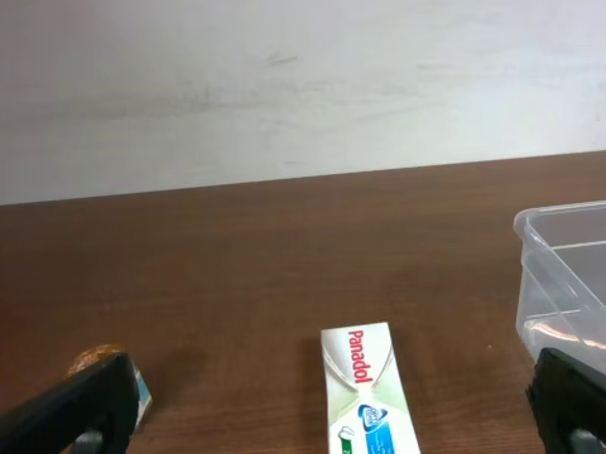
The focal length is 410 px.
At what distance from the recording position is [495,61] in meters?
0.533

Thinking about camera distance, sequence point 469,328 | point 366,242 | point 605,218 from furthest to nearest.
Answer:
point 366,242 → point 469,328 → point 605,218

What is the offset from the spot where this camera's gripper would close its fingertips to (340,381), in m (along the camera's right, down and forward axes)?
(0.017, 0.064, 0.164)

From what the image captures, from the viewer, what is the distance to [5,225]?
58.3cm

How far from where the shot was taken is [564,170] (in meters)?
0.544

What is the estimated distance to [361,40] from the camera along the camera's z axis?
0.527m

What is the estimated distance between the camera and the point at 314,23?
1.703 feet

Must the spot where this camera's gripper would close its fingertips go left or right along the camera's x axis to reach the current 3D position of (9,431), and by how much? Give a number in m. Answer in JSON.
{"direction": "left", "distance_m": 0.051}

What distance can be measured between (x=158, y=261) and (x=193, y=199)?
0.485 feet

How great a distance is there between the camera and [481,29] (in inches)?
20.31

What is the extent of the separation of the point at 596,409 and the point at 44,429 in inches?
3.72

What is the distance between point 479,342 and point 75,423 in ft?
0.966

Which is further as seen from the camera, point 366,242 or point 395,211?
point 395,211

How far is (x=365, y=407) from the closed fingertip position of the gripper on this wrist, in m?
0.165

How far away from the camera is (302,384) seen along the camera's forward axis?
0.296 m

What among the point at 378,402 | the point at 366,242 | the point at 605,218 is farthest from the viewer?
the point at 366,242

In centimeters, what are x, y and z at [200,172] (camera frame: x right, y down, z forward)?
(-15.0, -8.1, 61.8)

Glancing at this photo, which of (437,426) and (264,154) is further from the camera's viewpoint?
(264,154)

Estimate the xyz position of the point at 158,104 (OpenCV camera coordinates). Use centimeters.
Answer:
(-19.4, -16.6, 57.1)

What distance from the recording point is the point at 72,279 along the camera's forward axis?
1.472ft

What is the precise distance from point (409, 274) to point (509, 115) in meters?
0.336

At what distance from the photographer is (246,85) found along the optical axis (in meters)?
0.557

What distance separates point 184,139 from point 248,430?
0.435 m

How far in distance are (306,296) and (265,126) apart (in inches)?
11.61

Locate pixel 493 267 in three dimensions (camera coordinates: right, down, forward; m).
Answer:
(0.183, 0.040, 0.381)

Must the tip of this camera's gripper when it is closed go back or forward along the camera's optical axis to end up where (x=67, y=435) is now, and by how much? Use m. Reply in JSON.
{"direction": "back", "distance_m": 0.020}
